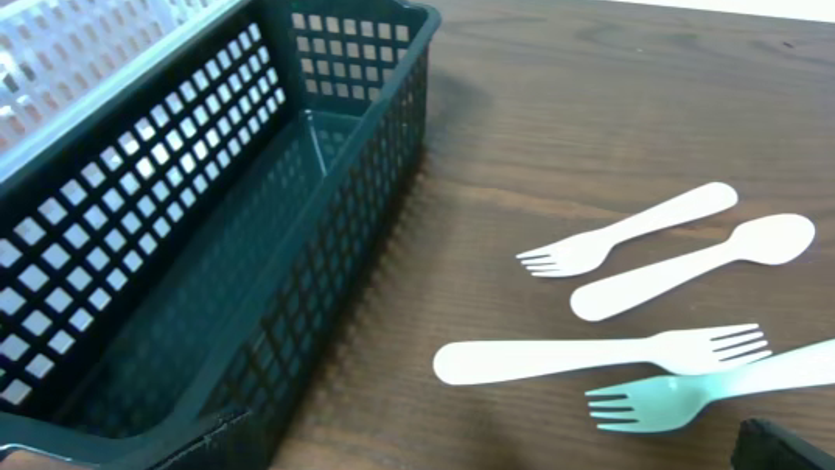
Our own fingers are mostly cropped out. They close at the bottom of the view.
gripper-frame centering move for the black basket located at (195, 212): left by 174 millimetres and down by 21 millimetres
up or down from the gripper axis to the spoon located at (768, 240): down
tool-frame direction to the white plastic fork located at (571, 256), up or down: down
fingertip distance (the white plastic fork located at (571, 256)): 209 millimetres
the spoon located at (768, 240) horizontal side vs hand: right
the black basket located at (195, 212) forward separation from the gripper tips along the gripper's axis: 205 millimetres
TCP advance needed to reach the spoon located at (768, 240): 216 millimetres
